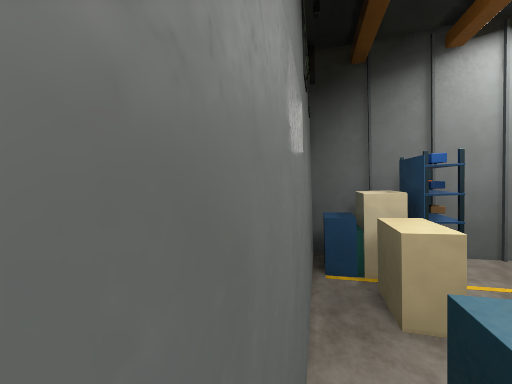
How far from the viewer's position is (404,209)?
3.019m

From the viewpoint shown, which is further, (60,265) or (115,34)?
(115,34)

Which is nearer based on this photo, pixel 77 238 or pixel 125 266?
pixel 77 238

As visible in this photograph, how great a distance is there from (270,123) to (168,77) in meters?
0.409

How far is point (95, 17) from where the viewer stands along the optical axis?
11.6 cm

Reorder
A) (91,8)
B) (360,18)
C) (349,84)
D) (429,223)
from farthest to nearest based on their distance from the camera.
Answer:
(349,84) → (360,18) → (429,223) → (91,8)

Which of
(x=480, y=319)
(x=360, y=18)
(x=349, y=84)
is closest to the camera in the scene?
(x=480, y=319)

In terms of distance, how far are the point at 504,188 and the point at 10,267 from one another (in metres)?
5.433

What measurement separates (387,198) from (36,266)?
355.2 cm

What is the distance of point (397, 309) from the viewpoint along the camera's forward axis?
2.180m

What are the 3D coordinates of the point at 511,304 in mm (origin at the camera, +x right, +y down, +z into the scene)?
(1203, 530, 1030)

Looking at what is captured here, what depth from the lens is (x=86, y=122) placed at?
0.110 m

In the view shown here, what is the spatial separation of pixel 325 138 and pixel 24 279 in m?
4.623

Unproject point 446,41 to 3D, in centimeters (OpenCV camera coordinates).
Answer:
(321.0, -253.6, 368.5)

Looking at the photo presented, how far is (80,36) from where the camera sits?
10.8 cm

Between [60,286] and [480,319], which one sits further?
[480,319]

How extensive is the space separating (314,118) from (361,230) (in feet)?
7.754

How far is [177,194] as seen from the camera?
0.589ft

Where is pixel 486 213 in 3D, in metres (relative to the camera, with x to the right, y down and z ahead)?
(3.904, 0.364, 3.704)

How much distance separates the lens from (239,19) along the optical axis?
1.125ft

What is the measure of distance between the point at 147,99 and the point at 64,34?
52mm

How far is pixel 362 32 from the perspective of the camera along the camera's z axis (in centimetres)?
322.9

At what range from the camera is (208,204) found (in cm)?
23.0
